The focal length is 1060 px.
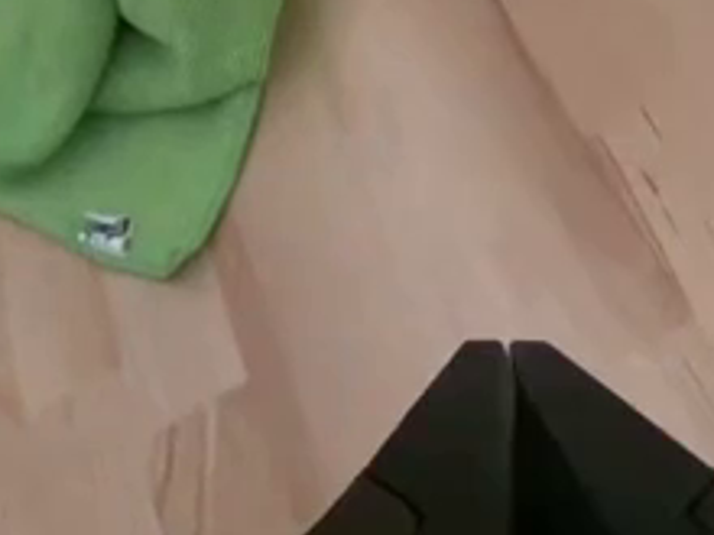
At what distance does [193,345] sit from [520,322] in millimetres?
124

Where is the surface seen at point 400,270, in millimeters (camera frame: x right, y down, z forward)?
(15, 1, 355)

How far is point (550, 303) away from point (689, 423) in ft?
0.187

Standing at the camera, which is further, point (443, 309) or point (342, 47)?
point (342, 47)

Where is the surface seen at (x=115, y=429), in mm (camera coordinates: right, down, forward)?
(-85, 57, 385)

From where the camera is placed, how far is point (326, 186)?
38.4cm

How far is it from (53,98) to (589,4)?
215mm

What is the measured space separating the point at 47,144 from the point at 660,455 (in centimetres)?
38.7

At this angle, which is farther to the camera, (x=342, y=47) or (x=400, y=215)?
(x=342, y=47)

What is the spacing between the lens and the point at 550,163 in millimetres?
344

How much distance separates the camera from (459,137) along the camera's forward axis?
365 mm

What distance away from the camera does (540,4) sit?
372 millimetres

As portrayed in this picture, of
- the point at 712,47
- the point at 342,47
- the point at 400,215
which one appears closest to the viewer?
the point at 712,47

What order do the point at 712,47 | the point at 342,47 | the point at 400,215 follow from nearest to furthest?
1. the point at 712,47
2. the point at 400,215
3. the point at 342,47

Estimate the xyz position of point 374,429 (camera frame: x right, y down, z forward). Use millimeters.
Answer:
(6, 51, 337)

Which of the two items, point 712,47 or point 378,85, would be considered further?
point 378,85

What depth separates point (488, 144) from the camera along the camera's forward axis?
1.176ft

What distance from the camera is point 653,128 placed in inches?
13.08

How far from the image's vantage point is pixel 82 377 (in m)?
0.402

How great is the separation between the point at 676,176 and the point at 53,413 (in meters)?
0.241

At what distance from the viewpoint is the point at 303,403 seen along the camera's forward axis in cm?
35.3

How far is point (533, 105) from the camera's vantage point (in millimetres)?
357

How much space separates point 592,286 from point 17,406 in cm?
22.5
